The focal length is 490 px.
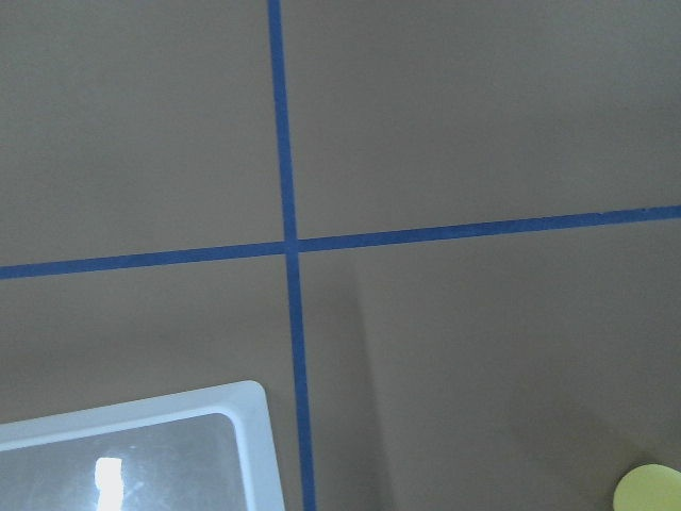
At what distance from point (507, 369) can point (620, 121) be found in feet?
0.677

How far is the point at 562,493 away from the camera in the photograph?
0.372m

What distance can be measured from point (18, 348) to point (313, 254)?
0.244m

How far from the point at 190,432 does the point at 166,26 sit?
31.7 cm

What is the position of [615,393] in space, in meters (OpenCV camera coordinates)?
(0.206, 0.101, 0.371)

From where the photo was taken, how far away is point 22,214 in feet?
1.278

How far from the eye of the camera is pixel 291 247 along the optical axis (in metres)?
0.381

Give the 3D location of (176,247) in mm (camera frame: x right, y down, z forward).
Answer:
(-128, -8, 385)

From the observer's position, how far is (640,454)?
14.57 inches

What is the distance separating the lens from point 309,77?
38.2cm

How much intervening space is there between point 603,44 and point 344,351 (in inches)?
12.04

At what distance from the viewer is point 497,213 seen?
1.234 ft

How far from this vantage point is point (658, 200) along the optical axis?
0.371 meters

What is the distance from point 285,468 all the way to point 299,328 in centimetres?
10.8

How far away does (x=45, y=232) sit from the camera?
38.9cm

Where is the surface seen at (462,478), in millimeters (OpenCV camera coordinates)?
(92, 167, 375)

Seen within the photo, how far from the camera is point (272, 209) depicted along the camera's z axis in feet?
1.255

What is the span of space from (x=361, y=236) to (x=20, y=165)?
275 millimetres
